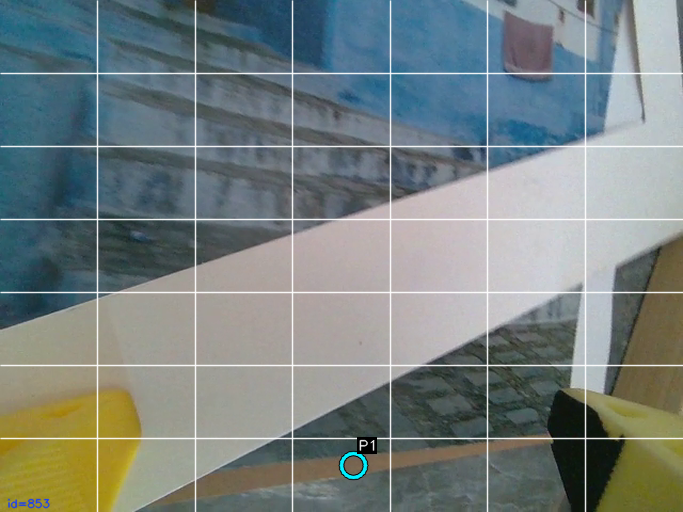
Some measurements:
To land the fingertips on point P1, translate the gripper 0.00 m right, 0.04 m down and 0.01 m forward.
